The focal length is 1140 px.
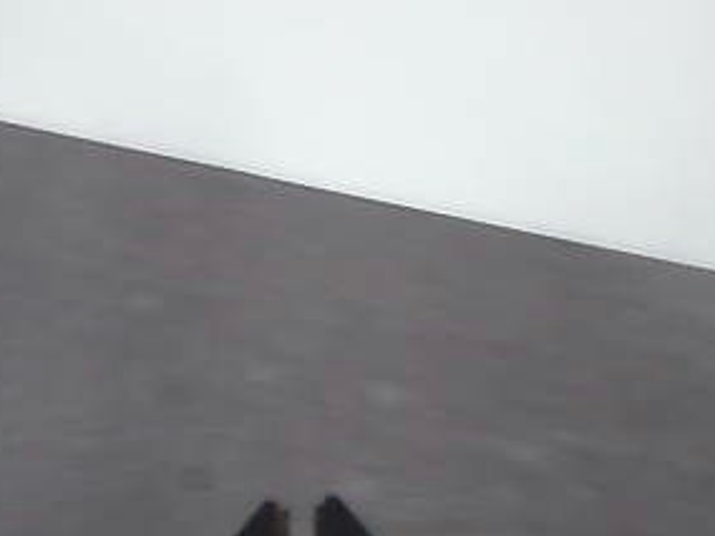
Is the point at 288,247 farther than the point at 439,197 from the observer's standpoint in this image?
No

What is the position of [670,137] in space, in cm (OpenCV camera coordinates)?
(20.2, -8.5, 75.0)

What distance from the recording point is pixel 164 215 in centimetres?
68.4

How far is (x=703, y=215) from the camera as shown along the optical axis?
0.787 metres

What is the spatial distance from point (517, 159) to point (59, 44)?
30.1 centimetres

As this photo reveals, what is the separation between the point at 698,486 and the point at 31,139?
1.456ft

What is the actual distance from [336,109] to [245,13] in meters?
0.085

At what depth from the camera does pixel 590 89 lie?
727 mm

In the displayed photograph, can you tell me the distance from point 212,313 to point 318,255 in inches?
3.96

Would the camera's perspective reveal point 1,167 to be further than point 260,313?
Yes

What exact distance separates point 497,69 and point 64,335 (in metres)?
0.318

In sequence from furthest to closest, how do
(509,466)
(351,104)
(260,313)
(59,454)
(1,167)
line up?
1. (351,104)
2. (1,167)
3. (260,313)
4. (509,466)
5. (59,454)

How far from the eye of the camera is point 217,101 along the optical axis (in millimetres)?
716

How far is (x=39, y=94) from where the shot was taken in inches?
27.80

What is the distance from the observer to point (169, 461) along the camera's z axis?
0.517 metres

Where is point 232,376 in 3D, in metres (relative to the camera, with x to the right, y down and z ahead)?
(-0.063, 0.055, 0.578)

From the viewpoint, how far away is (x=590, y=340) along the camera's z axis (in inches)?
27.43

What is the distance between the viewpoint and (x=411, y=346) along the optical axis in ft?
2.104

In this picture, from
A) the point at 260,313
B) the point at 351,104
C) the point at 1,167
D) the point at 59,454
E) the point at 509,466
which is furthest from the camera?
the point at 351,104

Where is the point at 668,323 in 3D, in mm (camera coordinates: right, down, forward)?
(197, 35, 739)

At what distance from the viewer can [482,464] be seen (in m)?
0.575

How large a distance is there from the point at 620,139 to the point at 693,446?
0.701 ft

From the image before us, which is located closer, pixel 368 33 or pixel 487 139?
pixel 368 33
